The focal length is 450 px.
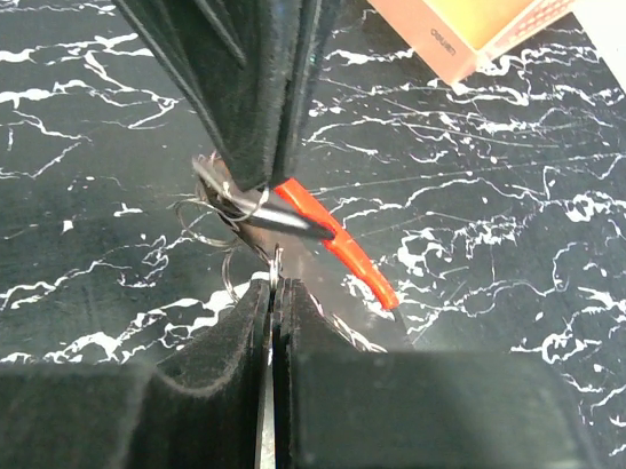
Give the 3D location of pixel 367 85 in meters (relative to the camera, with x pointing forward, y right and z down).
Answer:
(0.392, 0.048, -0.130)

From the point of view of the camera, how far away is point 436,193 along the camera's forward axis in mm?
367

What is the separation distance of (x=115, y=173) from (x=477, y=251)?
27.1 centimetres

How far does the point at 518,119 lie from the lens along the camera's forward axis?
44.5 cm

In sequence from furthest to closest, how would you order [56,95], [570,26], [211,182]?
[570,26], [56,95], [211,182]

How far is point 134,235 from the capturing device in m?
0.269

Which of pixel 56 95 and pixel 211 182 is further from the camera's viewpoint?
pixel 56 95

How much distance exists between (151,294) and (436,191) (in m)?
0.233

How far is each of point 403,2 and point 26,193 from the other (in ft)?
1.160

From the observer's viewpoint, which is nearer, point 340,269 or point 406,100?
point 340,269

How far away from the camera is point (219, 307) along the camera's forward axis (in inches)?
10.59

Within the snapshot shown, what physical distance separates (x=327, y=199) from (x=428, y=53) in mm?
201

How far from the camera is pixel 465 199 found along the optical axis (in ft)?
1.231

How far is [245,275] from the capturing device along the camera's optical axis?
283mm

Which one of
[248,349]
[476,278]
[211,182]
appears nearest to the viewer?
[248,349]

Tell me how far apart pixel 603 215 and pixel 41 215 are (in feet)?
1.527

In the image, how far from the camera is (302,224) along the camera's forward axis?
17.6cm

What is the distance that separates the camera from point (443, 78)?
0.427 m

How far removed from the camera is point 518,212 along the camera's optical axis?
391 millimetres

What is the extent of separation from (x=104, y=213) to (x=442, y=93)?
1.029 feet

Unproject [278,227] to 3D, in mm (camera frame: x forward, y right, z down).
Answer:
(167, -13, -3)

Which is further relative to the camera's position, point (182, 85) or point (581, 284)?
point (581, 284)

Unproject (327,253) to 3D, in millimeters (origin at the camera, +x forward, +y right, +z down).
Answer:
(308, 10, 13)
